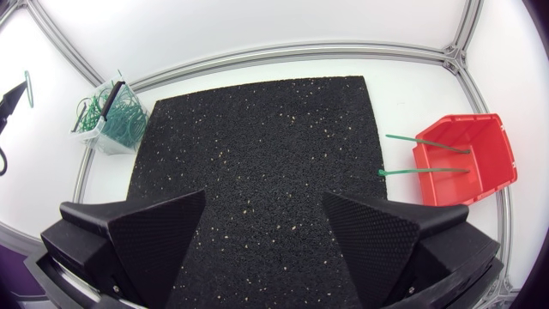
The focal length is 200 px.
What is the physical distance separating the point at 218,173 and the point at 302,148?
0.173m

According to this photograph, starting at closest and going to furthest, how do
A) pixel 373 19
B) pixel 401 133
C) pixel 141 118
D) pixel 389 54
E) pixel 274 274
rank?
1. pixel 274 274
2. pixel 401 133
3. pixel 373 19
4. pixel 389 54
5. pixel 141 118

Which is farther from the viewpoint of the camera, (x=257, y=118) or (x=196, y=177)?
(x=257, y=118)

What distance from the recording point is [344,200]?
0.091 meters

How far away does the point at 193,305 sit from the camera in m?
0.266

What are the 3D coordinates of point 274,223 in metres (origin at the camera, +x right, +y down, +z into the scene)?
(0.013, 0.134, 0.314)

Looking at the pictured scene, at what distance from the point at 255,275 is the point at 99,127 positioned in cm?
45.2

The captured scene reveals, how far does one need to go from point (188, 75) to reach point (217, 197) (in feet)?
1.353

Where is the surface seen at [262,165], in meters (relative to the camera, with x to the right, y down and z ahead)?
(-0.007, 0.038, 0.367)

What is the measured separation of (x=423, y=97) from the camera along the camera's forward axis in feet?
1.164

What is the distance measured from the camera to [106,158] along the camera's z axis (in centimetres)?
52.1

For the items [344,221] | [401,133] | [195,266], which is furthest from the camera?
[401,133]

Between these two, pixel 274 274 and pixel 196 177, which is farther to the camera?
pixel 196 177

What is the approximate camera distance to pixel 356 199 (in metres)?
0.083

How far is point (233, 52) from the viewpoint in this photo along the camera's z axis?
51.4cm

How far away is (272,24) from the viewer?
0.435 meters

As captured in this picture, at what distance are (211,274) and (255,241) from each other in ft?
0.362

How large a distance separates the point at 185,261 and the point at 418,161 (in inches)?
18.29

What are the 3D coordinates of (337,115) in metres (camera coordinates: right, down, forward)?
(0.144, -0.060, 0.375)

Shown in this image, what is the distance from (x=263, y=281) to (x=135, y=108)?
0.538 m

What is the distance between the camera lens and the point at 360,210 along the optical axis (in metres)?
0.076

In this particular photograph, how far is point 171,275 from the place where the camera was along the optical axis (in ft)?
0.230

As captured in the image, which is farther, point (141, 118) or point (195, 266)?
point (141, 118)
